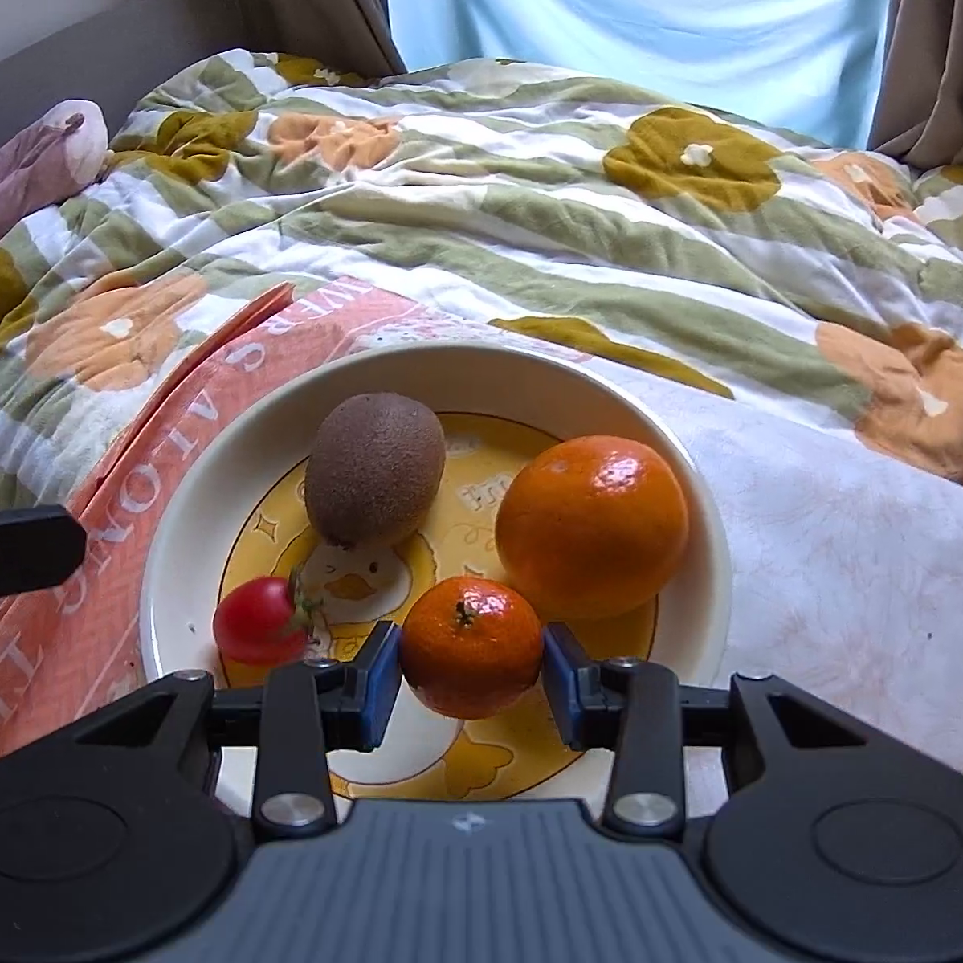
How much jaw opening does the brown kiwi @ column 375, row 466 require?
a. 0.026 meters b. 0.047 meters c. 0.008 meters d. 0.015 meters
b
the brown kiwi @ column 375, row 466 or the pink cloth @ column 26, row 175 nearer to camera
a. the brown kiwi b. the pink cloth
a
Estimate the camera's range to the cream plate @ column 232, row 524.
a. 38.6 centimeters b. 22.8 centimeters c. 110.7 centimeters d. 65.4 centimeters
b
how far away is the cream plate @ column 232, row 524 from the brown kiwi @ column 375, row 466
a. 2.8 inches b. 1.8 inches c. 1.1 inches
a
